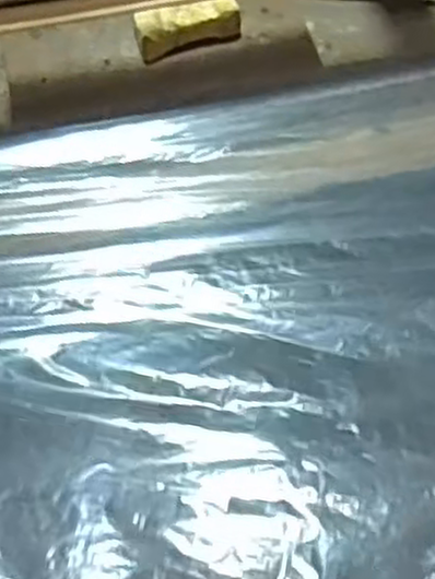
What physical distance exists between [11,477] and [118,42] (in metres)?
0.210

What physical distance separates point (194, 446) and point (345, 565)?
0.068 m

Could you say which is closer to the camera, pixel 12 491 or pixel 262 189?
pixel 12 491

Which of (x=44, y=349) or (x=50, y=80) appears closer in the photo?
(x=44, y=349)

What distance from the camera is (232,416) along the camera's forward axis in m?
0.321

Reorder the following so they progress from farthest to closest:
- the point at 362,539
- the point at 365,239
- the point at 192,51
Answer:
the point at 192,51
the point at 365,239
the point at 362,539

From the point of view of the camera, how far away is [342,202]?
1.213 ft

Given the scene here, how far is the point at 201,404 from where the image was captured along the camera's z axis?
1.059 feet

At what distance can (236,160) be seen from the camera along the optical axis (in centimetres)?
37.5

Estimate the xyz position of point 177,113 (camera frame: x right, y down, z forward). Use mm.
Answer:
(-18, -81, 383)

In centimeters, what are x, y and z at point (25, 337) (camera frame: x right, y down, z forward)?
(-7.8, 1.9, 33.9)

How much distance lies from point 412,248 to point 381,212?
0.021m

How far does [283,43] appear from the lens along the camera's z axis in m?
0.399

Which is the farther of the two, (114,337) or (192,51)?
(192,51)

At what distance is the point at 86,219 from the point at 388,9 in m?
0.198

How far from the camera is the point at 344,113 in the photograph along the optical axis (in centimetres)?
37.8

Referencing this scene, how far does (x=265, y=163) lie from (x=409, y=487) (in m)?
0.153

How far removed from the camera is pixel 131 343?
0.335 meters

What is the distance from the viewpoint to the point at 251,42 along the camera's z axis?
40.0 cm

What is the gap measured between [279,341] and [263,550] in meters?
0.084

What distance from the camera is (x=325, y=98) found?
37.7 centimetres

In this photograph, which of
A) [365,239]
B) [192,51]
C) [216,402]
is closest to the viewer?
[216,402]

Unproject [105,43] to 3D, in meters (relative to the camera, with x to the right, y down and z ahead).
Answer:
(-0.054, -0.118, 0.400)
